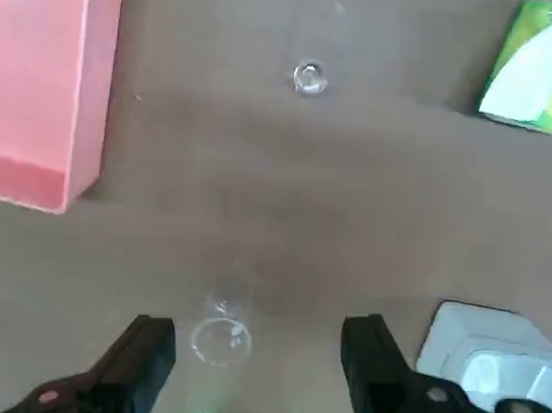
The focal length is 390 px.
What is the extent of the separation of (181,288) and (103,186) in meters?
0.189

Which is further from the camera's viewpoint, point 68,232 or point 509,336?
point 68,232

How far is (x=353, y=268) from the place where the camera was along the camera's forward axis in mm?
579

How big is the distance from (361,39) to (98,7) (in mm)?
296

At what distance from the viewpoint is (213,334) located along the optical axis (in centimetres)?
63.0

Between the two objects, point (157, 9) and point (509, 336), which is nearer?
point (157, 9)

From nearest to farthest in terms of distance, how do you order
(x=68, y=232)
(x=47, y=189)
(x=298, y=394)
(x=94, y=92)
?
(x=94, y=92) → (x=47, y=189) → (x=68, y=232) → (x=298, y=394)

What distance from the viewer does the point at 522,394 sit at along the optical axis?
21.87 inches

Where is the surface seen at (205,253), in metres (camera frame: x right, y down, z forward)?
(-0.102, 0.068, 0.581)

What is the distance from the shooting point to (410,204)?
542mm

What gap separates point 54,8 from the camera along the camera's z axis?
18.64 inches

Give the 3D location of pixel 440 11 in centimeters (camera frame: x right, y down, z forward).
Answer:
(19.7, -23.4, 45.8)

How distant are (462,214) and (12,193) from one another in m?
0.573

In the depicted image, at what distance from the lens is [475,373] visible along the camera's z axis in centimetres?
60.9

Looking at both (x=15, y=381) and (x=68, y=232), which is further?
(x=15, y=381)

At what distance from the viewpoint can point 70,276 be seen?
603mm

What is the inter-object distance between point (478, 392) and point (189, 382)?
46.6 centimetres

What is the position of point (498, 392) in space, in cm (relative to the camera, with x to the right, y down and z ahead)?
(35.2, 29.4, 61.1)

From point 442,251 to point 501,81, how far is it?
244mm

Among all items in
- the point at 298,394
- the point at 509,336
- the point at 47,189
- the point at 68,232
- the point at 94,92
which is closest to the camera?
the point at 94,92

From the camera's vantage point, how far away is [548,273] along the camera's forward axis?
570 mm

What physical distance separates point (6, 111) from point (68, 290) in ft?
0.899

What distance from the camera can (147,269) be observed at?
59.4cm
